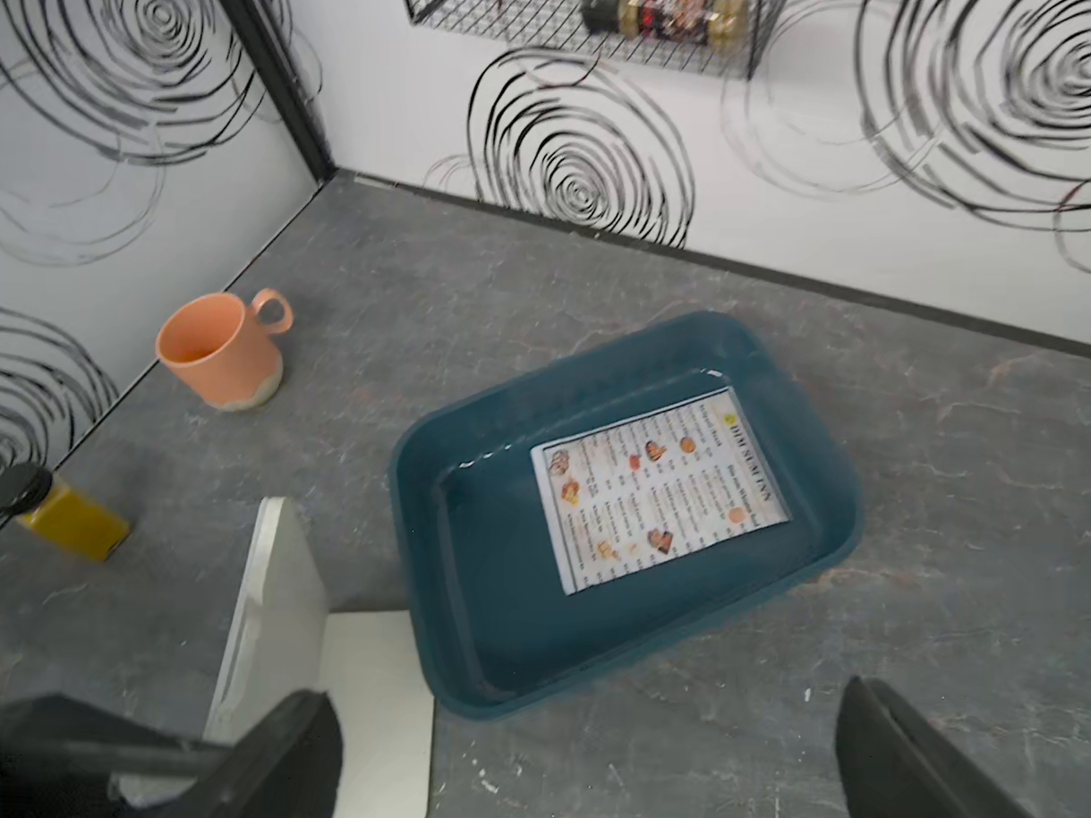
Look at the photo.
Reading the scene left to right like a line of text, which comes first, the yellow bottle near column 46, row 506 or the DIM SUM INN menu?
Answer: The yellow bottle.
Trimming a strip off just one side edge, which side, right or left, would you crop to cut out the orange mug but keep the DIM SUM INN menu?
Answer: Left.
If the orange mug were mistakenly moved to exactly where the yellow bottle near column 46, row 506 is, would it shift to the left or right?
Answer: Left.
